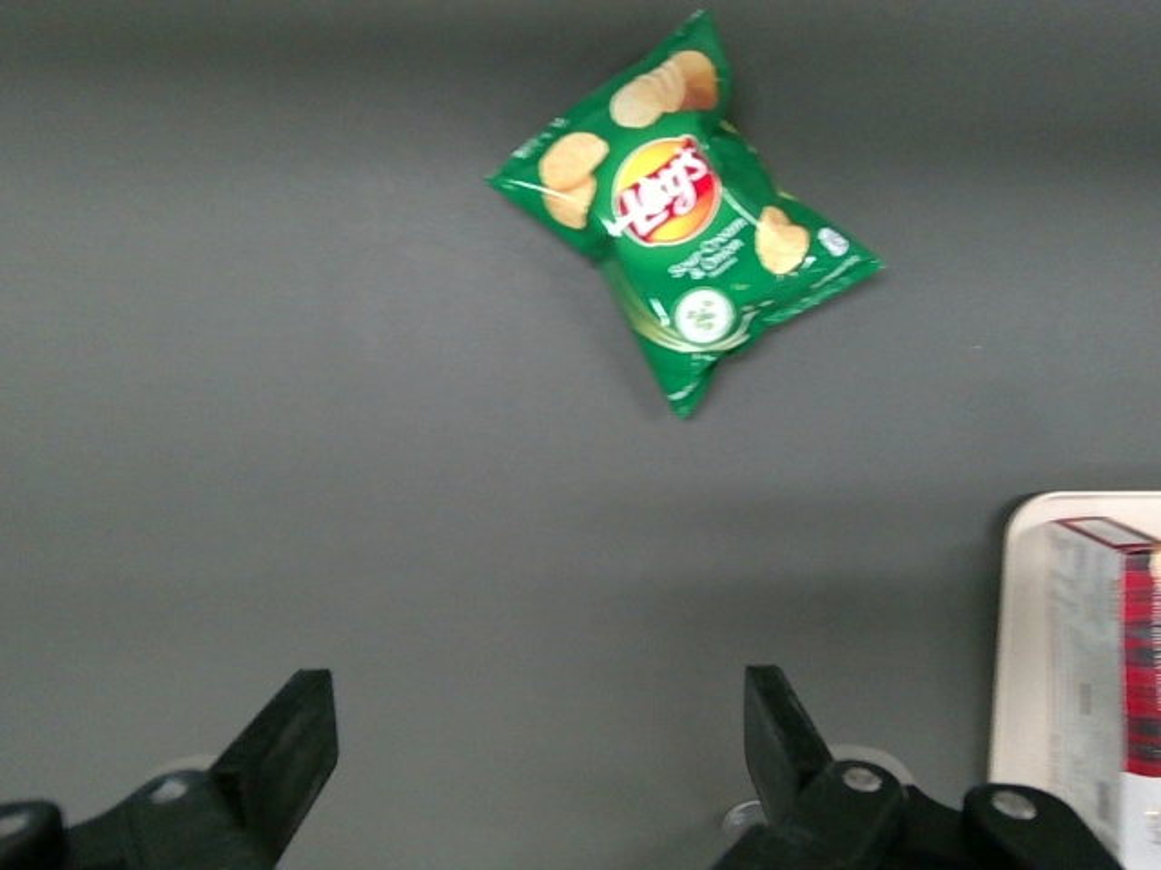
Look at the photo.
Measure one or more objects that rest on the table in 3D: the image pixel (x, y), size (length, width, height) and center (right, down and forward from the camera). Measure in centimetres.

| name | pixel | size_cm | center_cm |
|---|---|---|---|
| green chip bag | [699, 249] | [20.0, 16.1, 7.5] | [6.9, -14.0, 46.1] |

